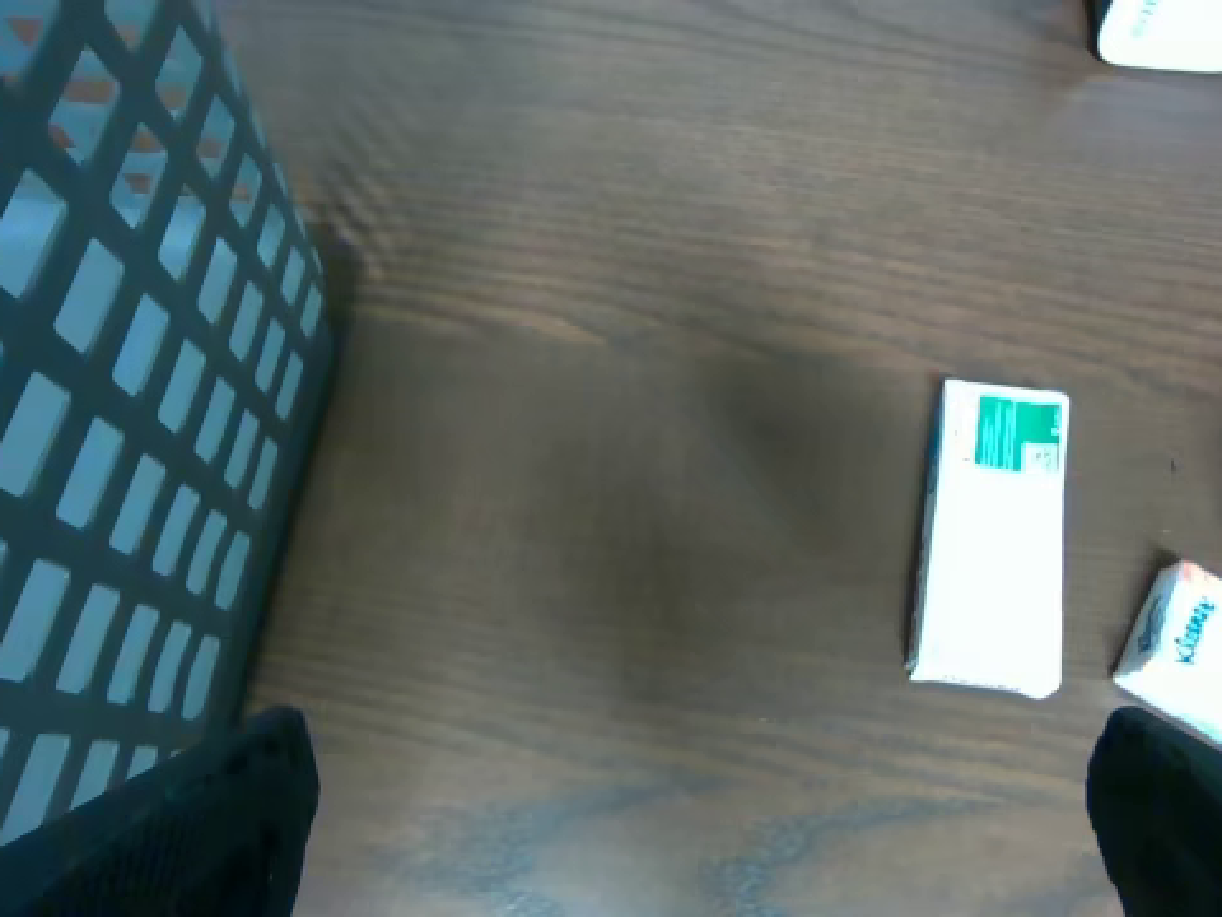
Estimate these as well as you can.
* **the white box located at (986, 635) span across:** 5 cm
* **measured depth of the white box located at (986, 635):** 30 cm
